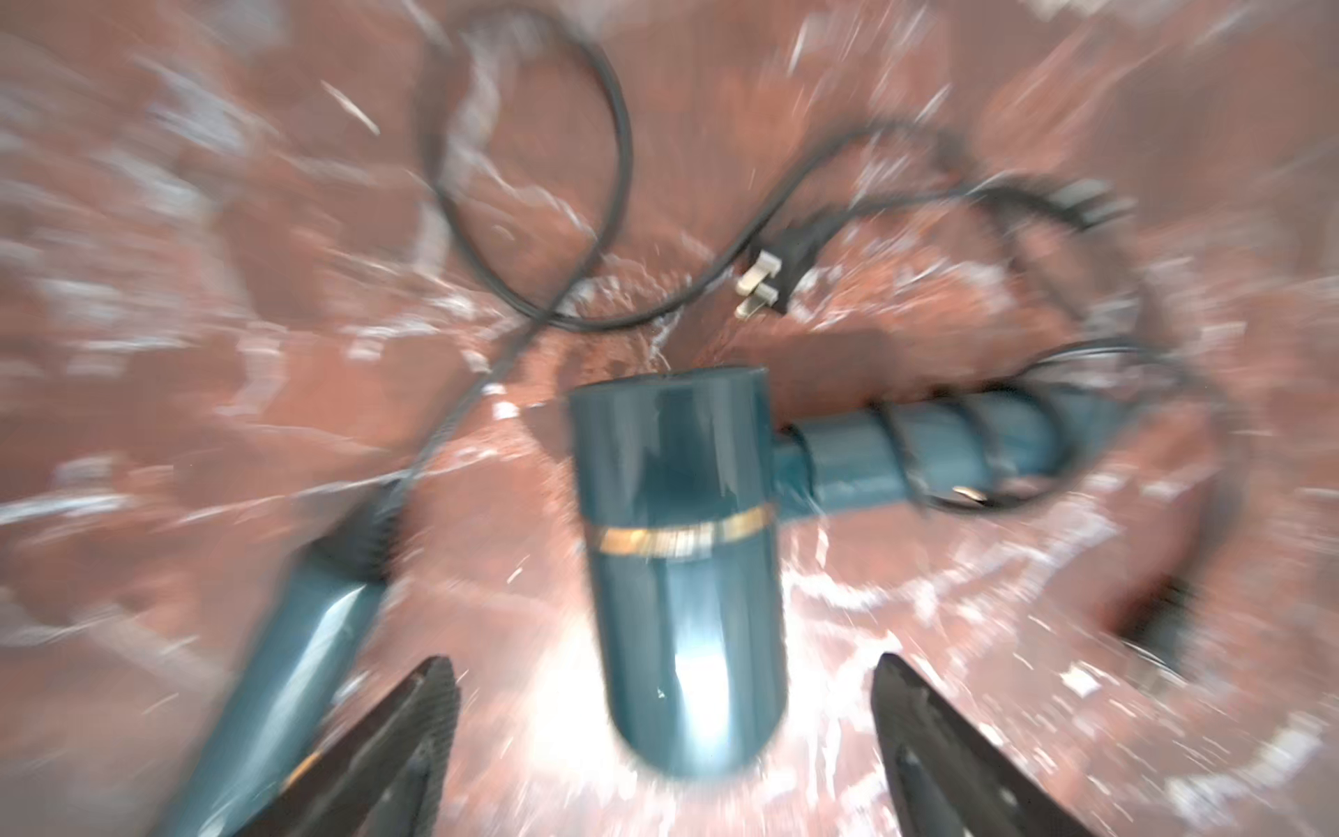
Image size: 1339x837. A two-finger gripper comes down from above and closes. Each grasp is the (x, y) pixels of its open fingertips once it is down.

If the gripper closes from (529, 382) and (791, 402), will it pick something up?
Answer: No

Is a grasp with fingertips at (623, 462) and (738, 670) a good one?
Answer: No

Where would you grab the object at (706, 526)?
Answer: [[554, 580], [796, 540]]

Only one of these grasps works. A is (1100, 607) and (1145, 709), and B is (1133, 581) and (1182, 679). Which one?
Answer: B

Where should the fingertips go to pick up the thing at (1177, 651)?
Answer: [[1118, 605], [1194, 654]]

